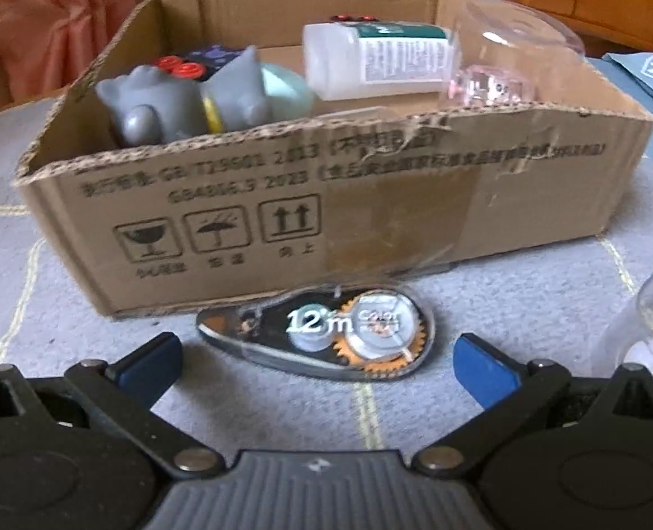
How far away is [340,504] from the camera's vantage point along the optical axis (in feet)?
0.171

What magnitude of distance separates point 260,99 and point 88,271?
93 mm

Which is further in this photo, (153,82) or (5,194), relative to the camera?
(5,194)

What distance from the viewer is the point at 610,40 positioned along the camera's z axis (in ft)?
1.924

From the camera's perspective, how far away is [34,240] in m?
0.184

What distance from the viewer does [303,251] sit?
0.147 m

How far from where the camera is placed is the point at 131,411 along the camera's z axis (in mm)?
74

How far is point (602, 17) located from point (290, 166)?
2.720 ft

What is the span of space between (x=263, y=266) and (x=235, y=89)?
73mm

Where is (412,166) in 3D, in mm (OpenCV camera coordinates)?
(27, -31, 127)

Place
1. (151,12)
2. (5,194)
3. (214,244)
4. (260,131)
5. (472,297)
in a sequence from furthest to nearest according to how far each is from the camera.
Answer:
(151,12)
(5,194)
(472,297)
(214,244)
(260,131)

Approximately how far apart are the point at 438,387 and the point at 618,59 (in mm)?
814

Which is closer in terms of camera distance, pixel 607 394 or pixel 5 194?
pixel 607 394

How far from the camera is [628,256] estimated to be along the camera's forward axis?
185 millimetres

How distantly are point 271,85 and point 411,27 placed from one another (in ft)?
0.302

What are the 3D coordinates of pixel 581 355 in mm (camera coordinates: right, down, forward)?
(108, 40, 150)

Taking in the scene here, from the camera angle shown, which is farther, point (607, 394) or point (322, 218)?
point (322, 218)

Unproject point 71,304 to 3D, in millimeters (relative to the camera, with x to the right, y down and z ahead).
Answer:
(-115, 20, 163)

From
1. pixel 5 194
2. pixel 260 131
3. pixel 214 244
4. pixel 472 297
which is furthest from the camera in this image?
pixel 5 194

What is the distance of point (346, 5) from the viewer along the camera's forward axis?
0.294 metres

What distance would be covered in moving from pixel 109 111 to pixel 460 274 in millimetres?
167

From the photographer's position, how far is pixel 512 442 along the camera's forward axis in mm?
63

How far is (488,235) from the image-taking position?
163mm
